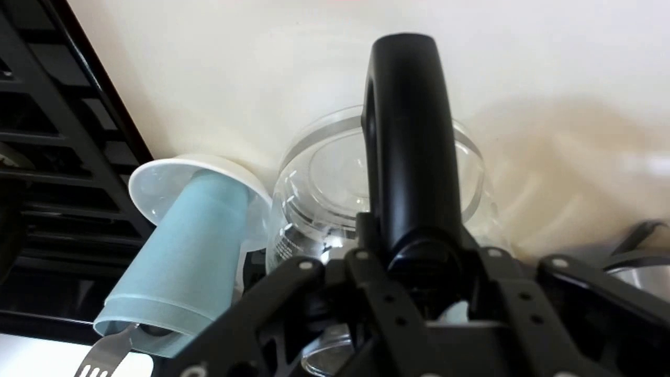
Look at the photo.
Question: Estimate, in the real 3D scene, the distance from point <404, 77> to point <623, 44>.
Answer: roughly 0.156 metres

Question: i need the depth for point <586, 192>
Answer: roughly 0.313 metres

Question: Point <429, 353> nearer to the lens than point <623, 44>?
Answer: yes

